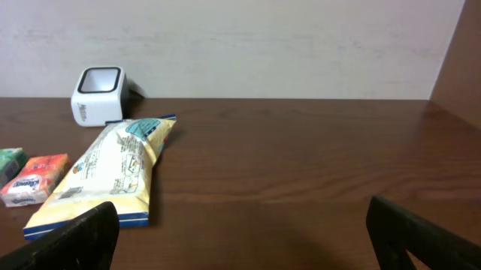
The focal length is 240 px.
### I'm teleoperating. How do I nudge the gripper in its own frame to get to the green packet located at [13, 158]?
left 321 millimetres; down 104 millimetres; forward 224 millimetres

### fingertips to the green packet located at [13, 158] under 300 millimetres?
nope

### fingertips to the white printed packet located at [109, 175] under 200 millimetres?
nope

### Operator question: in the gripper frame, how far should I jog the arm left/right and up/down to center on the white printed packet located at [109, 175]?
left 162 millimetres; down 102 millimetres

